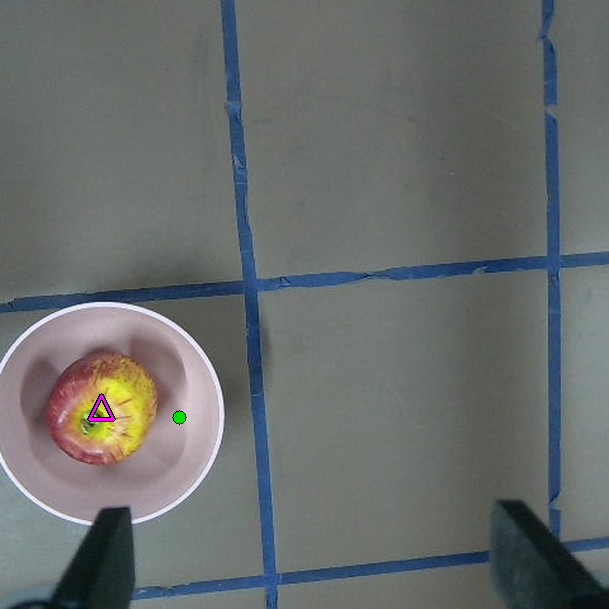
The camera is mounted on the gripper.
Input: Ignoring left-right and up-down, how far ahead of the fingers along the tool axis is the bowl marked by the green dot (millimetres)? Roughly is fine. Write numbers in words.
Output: Two hundred eighty-two millimetres
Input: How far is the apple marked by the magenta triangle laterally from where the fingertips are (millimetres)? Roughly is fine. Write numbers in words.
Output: One hundred twenty millimetres to the left
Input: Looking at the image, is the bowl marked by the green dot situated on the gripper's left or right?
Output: Left
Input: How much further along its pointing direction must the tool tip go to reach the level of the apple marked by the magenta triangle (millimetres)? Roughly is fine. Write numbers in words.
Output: Two hundred twenty-seven millimetres
